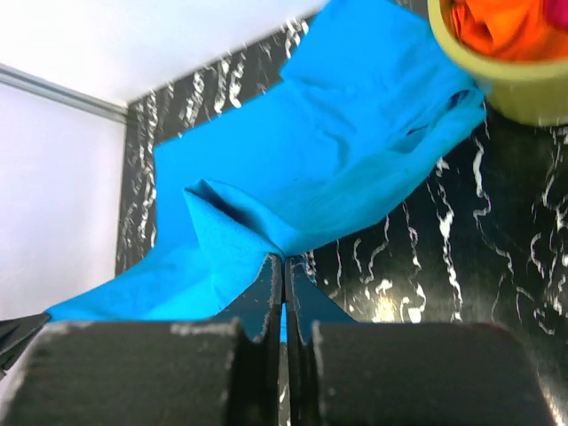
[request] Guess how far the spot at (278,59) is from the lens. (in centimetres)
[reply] around 57.3 cm
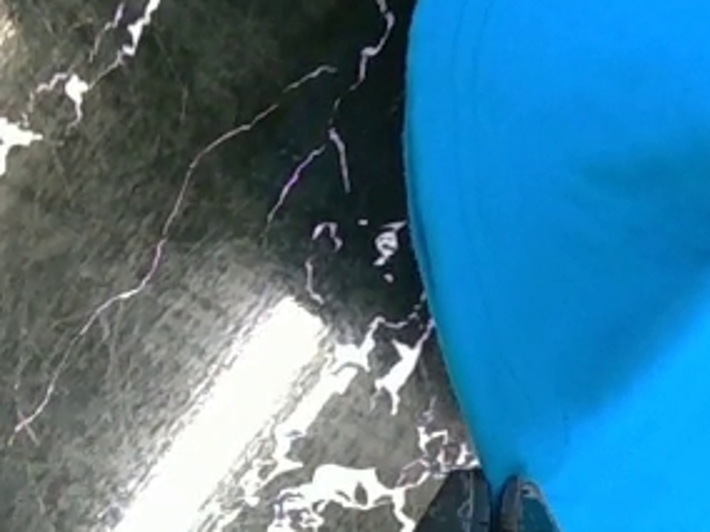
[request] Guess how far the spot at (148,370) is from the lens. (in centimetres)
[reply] around 27.5 cm
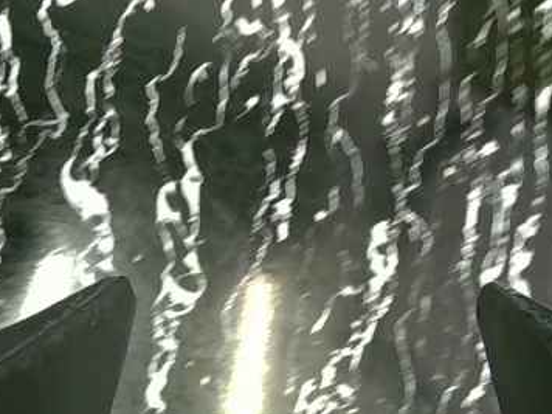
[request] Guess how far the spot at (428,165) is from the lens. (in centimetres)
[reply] around 47.5 cm
